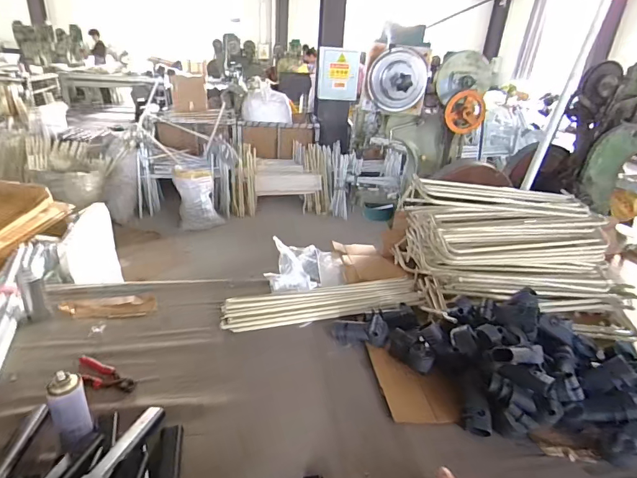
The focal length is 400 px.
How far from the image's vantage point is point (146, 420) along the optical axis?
0.879m

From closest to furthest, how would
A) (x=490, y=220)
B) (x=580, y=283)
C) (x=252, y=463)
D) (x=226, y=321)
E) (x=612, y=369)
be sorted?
1. (x=252, y=463)
2. (x=612, y=369)
3. (x=226, y=321)
4. (x=580, y=283)
5. (x=490, y=220)

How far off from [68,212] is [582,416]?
216.7 cm

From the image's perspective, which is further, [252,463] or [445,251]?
[445,251]

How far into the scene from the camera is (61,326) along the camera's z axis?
120.5cm

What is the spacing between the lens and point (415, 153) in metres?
1.830

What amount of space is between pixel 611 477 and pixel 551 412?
181mm

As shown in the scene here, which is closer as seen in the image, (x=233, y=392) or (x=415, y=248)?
(x=233, y=392)

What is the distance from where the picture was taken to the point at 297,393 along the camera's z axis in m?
1.023

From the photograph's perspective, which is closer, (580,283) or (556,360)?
(556,360)

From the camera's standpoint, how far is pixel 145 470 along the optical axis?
0.776m

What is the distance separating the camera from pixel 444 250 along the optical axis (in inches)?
55.37

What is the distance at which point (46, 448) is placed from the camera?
0.861 m

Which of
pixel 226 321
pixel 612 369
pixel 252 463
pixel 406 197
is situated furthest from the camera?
pixel 406 197

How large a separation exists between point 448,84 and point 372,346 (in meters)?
1.181

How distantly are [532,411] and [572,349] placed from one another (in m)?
0.287

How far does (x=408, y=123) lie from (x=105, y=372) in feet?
4.734

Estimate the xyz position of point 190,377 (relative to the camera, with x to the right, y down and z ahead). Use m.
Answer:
(-0.341, 0.371, 1.060)

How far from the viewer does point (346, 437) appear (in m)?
0.907

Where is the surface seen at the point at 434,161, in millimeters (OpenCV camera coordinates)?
(544, -366, 1862)

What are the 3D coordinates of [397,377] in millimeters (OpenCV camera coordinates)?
(213, 372, 1066)

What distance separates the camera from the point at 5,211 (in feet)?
5.741

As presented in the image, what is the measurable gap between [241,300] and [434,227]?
29.29 inches
